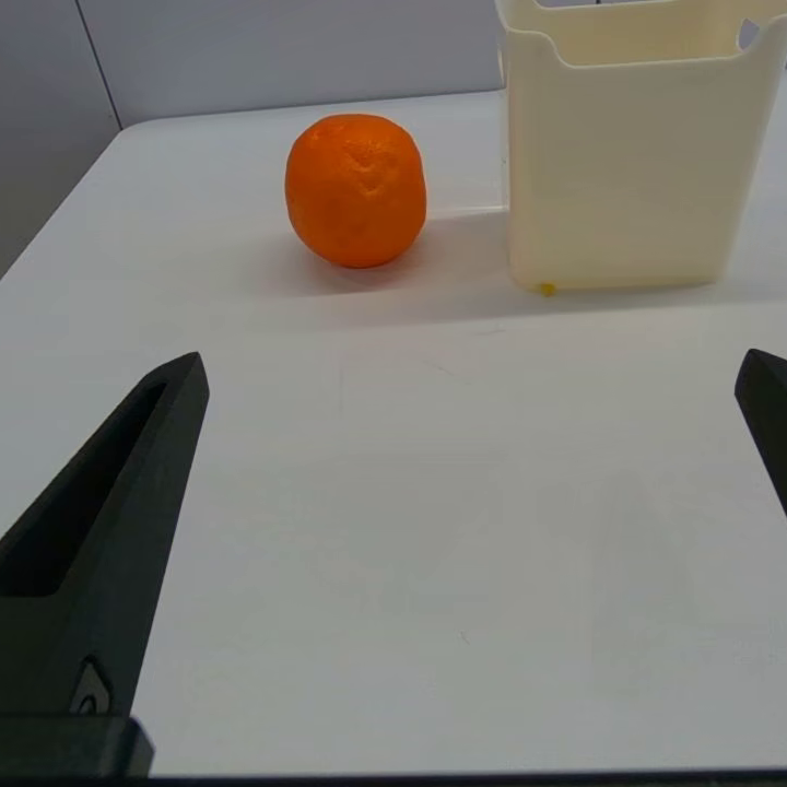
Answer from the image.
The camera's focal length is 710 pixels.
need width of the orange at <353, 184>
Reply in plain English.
For the orange at <353, 184>, the width is 2.8in.
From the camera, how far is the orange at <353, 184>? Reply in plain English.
The distance from the camera to the orange at <353, 184> is 13.4in.
